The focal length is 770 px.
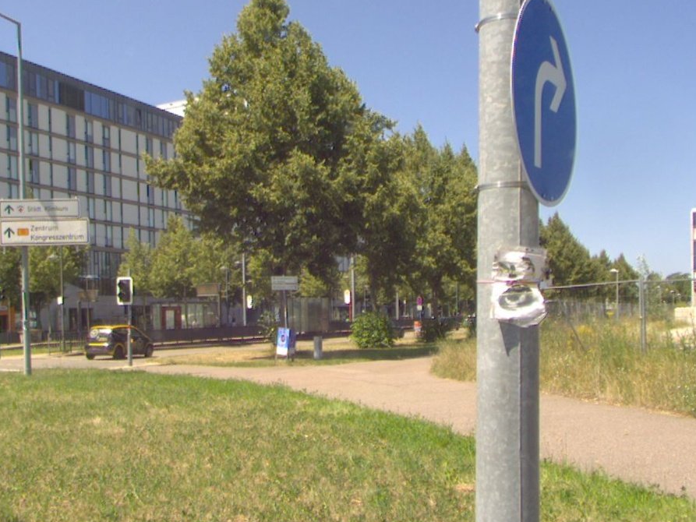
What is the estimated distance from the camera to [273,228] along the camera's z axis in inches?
1108

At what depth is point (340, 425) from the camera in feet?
31.8

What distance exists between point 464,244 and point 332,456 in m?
41.6

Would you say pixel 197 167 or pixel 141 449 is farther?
pixel 197 167

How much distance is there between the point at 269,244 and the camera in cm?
3034

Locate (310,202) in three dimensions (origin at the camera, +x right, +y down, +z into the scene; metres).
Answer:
(-1.39, -2.00, 27.46)

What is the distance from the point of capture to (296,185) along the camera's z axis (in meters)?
27.1

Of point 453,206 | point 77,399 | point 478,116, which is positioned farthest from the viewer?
point 453,206

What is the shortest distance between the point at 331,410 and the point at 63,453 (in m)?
5.02

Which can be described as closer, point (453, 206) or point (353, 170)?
point (353, 170)

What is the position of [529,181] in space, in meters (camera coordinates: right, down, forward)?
(0.52, -0.22, 2.31)

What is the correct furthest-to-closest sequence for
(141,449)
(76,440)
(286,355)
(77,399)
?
(286,355) → (77,399) → (76,440) → (141,449)

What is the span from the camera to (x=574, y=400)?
43.2 feet

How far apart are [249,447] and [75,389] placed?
987 cm

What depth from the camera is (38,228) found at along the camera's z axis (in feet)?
67.8

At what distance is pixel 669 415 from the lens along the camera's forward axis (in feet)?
36.4

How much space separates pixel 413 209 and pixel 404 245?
177cm

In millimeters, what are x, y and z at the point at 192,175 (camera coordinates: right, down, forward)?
(-5719, -3016, 27999)

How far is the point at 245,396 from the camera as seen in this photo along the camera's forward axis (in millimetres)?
13858

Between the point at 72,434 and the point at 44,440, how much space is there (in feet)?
3.54

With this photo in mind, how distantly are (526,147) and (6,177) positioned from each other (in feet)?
276

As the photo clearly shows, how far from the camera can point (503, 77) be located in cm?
238

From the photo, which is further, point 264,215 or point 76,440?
point 264,215
